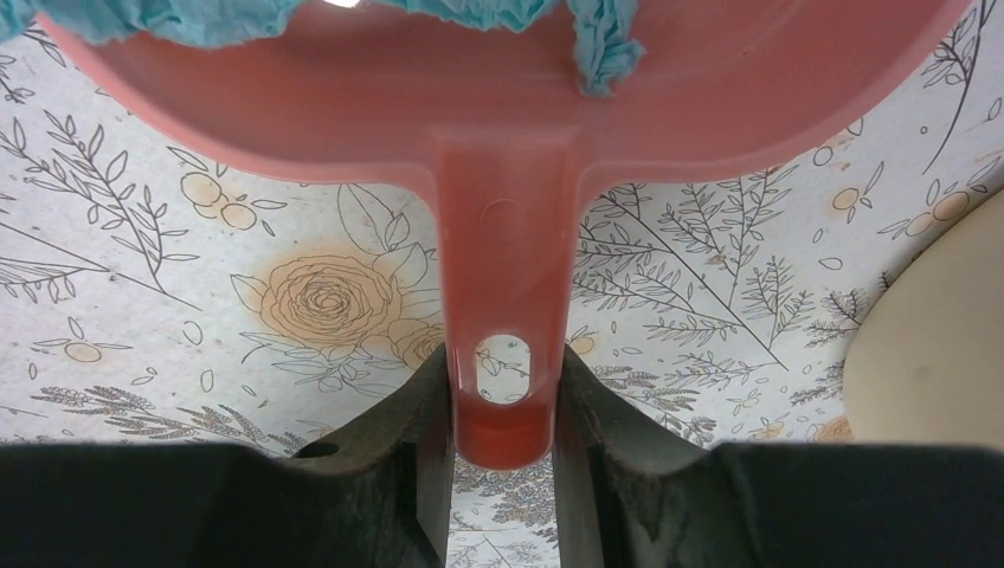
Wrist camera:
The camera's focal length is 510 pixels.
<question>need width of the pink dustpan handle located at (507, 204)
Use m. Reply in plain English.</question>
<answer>To grasp the pink dustpan handle located at (507, 204), the gripper must open about 0.025m.</answer>
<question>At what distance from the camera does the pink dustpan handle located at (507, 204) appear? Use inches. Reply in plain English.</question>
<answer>From the viewpoint of this photo, the pink dustpan handle located at (507, 204) is 3.7in away.</answer>
